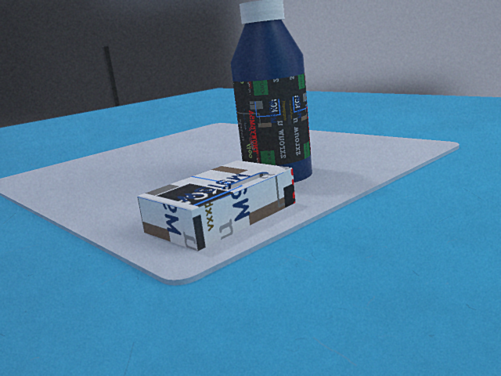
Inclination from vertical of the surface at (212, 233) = 0°
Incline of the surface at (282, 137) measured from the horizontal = 90°
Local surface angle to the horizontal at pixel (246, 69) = 90°
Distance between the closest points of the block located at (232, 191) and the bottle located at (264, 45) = 1.7 cm
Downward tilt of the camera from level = 17°
